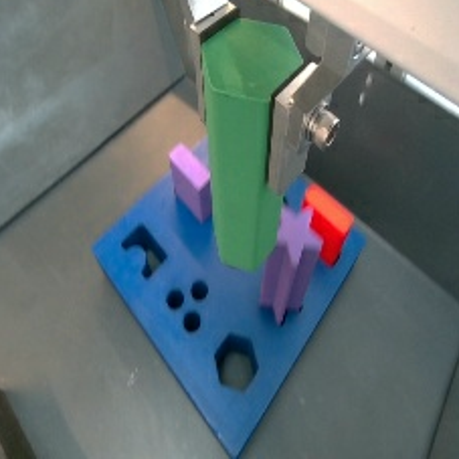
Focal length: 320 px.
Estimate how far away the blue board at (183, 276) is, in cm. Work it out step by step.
Real size ≈ 23.9 cm
Endpoints: (107, 231), (302, 348)
Size in the image = sqrt((302 - 107)^2 + (348 - 231)^2) = 227 px
Depth = focal length * real size / size in the image = 320 * 23.9 / 227 = 33.7 cm
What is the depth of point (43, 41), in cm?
45.3
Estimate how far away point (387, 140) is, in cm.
37.4
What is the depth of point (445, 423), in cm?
32.4
